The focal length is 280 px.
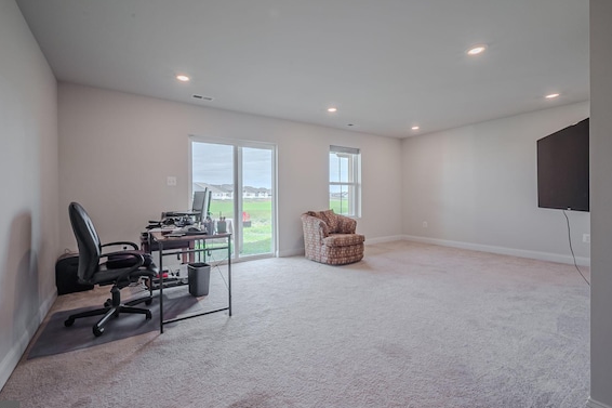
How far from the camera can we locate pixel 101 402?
61.2 inches

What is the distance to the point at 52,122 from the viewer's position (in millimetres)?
2990

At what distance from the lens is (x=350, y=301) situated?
3.12 metres

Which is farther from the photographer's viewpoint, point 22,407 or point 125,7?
point 125,7

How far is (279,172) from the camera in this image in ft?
16.8

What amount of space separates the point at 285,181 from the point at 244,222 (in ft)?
3.53

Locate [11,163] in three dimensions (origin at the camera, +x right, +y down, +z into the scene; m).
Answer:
(-2.05, -0.28, 1.84)

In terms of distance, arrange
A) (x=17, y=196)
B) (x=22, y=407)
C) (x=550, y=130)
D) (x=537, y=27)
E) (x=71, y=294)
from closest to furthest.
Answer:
(x=22, y=407) < (x=17, y=196) < (x=537, y=27) < (x=71, y=294) < (x=550, y=130)

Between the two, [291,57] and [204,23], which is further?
[291,57]

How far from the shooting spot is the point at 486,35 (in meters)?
2.52

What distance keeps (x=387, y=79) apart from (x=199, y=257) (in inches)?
143

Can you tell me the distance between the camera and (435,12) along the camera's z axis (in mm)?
2171

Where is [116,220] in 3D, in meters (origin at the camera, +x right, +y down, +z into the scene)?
(-2.55, 0.21, 3.64)

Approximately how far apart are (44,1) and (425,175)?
266 inches

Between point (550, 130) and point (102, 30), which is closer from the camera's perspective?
point (102, 30)

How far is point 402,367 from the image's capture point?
1.96m

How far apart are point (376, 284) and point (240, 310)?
5.87 ft

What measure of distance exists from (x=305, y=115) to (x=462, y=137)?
341 cm

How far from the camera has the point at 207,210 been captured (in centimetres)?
332

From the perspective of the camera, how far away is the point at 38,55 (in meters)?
2.44

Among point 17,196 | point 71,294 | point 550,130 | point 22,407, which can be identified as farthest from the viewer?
point 550,130

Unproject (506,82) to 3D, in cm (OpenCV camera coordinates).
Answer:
(252, -154, 365)

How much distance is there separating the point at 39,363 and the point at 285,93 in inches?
143
